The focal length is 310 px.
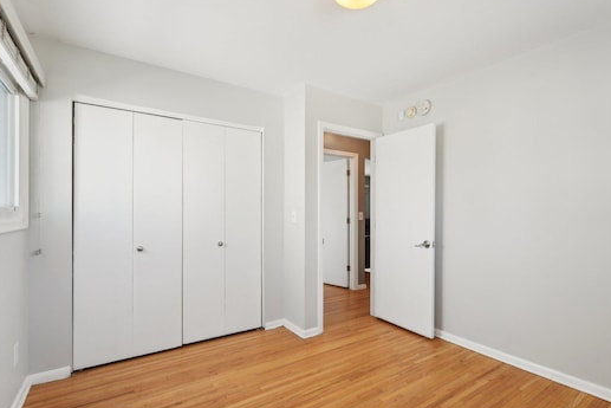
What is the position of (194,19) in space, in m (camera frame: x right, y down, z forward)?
(-0.72, -1.20, 2.12)

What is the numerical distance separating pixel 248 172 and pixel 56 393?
2175 mm

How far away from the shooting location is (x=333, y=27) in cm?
214

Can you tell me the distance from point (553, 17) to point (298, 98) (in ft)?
6.79

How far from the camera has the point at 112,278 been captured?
257 centimetres

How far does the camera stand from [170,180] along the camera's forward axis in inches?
110

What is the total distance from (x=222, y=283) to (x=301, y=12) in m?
2.35

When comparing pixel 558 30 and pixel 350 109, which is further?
pixel 350 109

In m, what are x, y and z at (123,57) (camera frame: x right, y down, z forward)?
(-1.46, -1.18, 2.64)

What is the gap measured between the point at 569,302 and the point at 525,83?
1660 millimetres

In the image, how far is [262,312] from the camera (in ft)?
10.7

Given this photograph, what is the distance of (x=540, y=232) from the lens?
7.41 feet

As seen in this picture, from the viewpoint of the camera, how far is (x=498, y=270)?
8.25 feet

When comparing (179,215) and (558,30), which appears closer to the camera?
(558,30)

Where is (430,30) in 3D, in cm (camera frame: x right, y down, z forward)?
(86, -118, 211)

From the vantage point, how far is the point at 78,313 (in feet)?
8.00

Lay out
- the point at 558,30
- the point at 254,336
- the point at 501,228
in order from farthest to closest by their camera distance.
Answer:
the point at 254,336, the point at 501,228, the point at 558,30

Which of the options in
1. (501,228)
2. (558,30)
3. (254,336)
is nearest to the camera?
(558,30)

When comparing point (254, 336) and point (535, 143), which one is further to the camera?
point (254, 336)

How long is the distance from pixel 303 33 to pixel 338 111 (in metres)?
1.16

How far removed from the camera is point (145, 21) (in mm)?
2162

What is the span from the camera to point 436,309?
3.01 metres

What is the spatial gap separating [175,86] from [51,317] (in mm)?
2027
